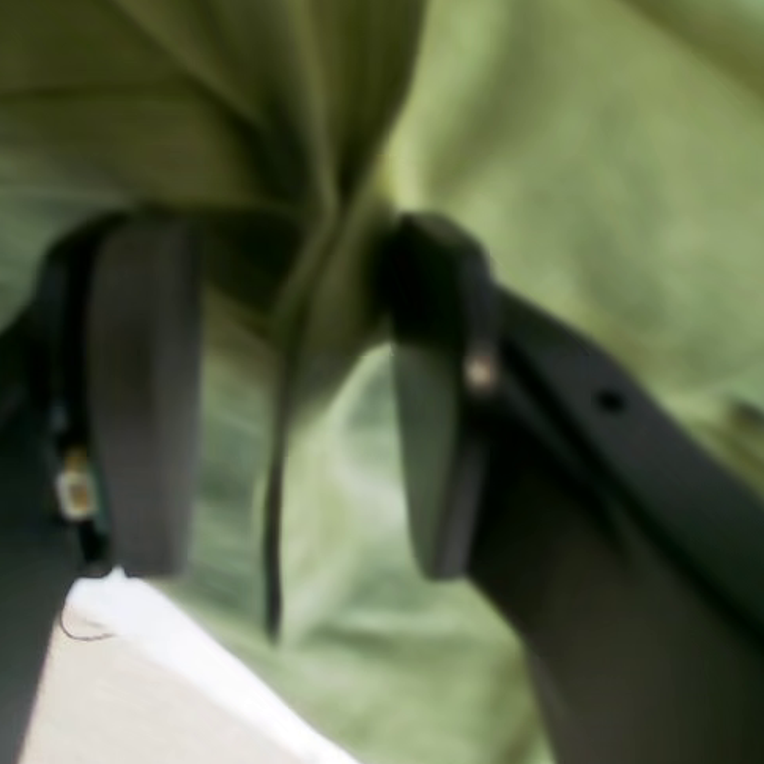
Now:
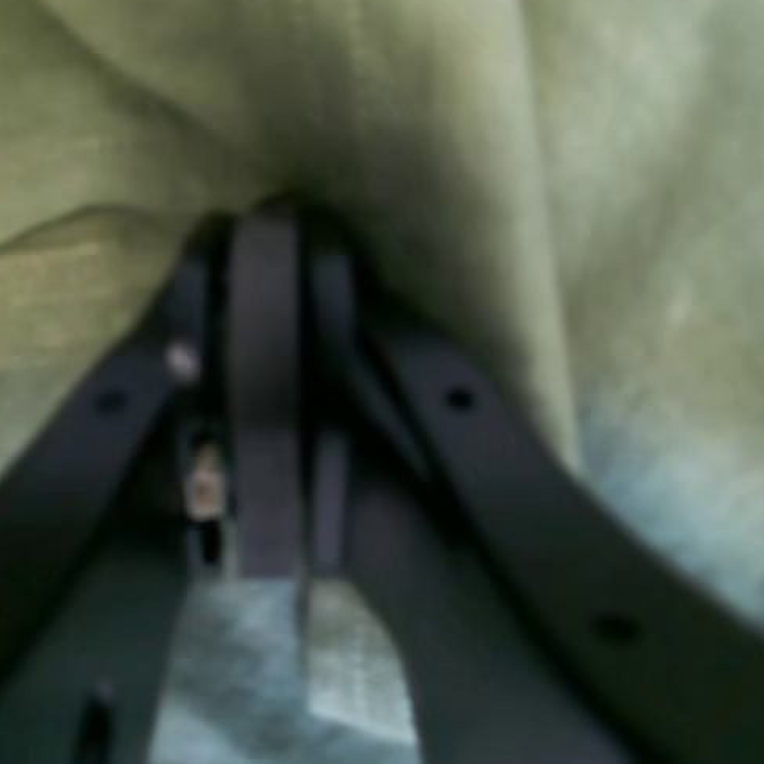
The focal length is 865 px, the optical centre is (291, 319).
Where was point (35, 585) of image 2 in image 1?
on the gripper
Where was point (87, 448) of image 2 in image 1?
on the gripper
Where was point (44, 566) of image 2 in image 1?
on the gripper
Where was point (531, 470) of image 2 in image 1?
on the gripper
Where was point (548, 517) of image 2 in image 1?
on the gripper
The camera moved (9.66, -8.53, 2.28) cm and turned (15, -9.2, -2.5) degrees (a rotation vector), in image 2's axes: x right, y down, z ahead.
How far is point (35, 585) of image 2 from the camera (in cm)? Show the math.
Same point in image 1: it moves with the camera, so can't triangulate
Depth by eye ≈ 6.1 cm
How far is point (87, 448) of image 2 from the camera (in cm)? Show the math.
Same point in image 1: it moves with the camera, so can't triangulate
Depth by eye ≈ 7.8 cm
